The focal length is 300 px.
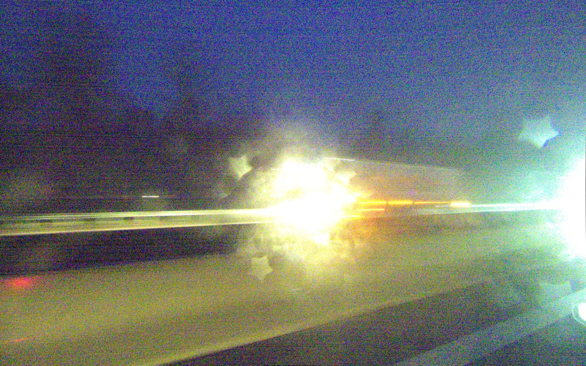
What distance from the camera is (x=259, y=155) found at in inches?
1130

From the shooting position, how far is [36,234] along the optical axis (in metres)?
3.54

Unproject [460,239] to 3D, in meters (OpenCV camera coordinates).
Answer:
(2.78, 0.88, 5.06)

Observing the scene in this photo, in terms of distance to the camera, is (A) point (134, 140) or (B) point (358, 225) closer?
(B) point (358, 225)

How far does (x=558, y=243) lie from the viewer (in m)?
6.84

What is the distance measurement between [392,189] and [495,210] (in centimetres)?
1420

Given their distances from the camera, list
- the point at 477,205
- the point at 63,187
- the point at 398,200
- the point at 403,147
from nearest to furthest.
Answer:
the point at 477,205 → the point at 398,200 → the point at 63,187 → the point at 403,147

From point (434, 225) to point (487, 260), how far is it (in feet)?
3.29

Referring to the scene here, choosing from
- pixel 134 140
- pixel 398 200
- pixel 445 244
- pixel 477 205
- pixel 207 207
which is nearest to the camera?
pixel 445 244

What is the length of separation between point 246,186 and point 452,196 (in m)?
19.7

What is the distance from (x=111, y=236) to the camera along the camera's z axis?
3758 mm

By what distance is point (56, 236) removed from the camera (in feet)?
11.8

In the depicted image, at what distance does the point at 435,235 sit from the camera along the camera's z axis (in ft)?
15.6

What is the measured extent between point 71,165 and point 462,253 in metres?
27.3

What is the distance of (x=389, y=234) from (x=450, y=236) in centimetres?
129

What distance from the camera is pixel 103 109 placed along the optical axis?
22.0 meters

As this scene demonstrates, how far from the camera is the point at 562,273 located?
5.39 meters

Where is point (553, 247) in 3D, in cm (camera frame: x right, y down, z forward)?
(576, 133, 669)

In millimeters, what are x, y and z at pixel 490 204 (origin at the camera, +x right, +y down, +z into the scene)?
(5542, 535, 8517)

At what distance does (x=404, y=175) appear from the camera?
2314 centimetres

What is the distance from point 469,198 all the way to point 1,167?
4527 centimetres

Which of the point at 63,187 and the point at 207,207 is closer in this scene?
the point at 207,207

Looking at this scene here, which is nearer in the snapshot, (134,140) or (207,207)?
(207,207)
